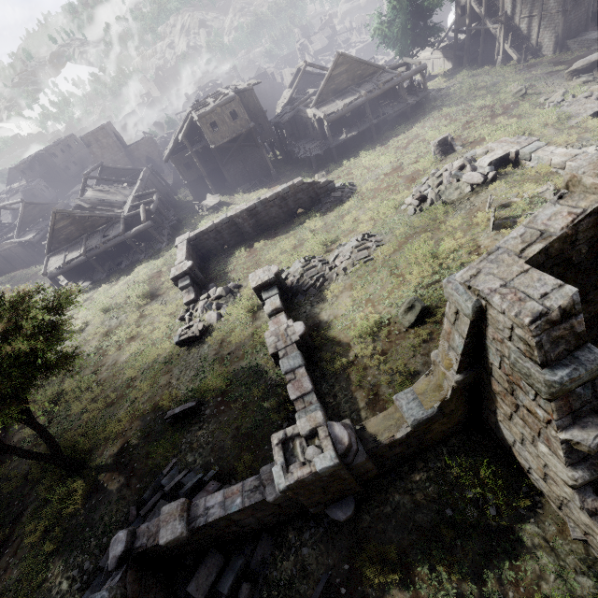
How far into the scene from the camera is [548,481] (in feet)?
18.3

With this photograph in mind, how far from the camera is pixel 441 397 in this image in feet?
21.0

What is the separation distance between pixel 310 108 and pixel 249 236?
16.8 m

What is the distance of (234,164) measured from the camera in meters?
35.3

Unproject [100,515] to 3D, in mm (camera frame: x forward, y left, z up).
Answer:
(10062, 6682, -7280)

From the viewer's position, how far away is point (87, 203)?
97.8 feet

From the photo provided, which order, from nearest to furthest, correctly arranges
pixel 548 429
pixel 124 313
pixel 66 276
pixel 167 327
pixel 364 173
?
pixel 548 429, pixel 167 327, pixel 124 313, pixel 364 173, pixel 66 276

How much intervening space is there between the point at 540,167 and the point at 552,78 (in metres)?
19.6

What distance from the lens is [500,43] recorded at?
3247 centimetres

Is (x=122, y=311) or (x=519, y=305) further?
(x=122, y=311)

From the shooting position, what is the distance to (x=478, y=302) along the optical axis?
15.2 ft

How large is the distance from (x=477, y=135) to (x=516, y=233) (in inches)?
775

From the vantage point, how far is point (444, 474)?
23.7ft

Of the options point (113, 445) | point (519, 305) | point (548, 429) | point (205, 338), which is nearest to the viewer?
point (519, 305)

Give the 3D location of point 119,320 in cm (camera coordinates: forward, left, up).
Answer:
(2047, 1231, -150)

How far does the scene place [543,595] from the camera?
17.4 feet

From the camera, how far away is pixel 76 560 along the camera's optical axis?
9156mm

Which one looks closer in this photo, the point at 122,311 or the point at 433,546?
the point at 433,546

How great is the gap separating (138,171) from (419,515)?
45.4 metres

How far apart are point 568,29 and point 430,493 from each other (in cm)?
4366

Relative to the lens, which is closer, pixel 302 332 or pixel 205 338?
pixel 302 332

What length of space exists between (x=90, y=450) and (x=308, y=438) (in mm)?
11417

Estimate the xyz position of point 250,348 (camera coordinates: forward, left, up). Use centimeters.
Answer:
(1398, 225, -234)
